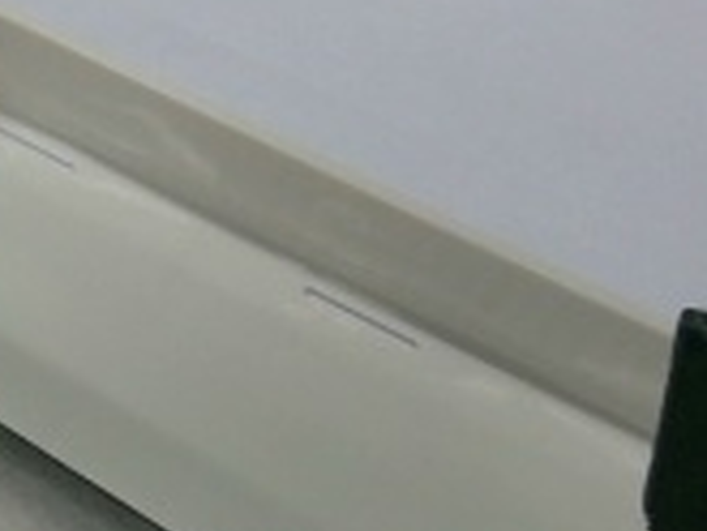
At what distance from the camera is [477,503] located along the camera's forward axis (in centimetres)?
24.8

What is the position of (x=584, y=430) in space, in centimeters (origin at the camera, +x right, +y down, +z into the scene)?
(6.0, 4.4, 26.7)

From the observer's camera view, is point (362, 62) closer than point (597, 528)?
No

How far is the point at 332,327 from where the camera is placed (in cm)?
26.7

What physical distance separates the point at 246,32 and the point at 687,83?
6.15 inches

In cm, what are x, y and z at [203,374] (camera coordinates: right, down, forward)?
(-4.1, 3.0, 24.9)

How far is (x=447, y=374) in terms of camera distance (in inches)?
10.49

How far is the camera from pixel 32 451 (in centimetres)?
17.1

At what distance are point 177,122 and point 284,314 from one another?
2.45 inches

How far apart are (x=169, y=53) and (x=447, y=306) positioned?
0.431 ft

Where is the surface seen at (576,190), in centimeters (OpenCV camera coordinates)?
(6.9, -2.4, 31.9)

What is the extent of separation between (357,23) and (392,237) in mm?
117

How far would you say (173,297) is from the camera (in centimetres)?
26.0

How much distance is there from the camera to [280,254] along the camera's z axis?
0.903 ft

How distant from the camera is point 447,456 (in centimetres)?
25.3

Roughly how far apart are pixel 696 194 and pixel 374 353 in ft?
0.425

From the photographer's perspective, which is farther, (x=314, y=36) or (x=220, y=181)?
(x=314, y=36)

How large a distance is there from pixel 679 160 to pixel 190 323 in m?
0.177

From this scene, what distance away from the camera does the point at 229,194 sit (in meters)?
0.270

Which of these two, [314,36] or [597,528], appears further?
[314,36]

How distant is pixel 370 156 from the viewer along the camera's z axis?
0.309m
